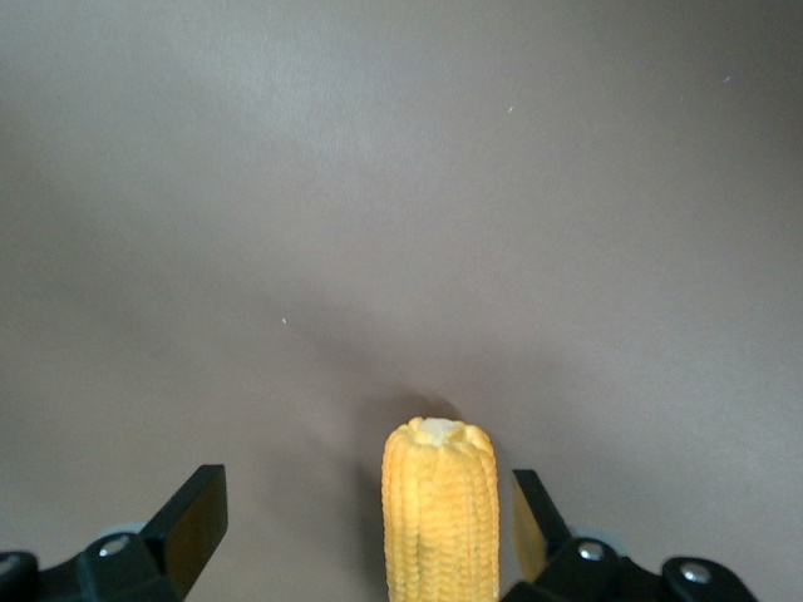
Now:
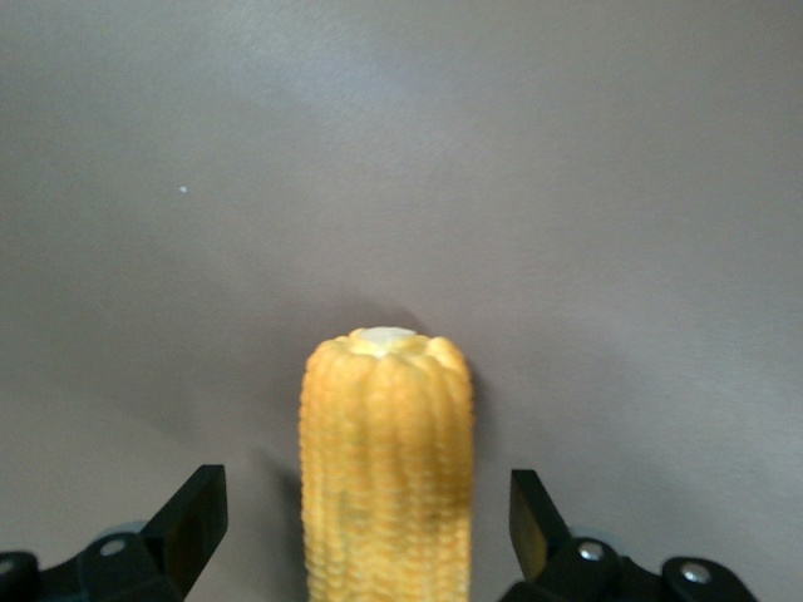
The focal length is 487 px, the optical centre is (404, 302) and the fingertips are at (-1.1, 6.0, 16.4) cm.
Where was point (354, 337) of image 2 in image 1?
[414, 427]
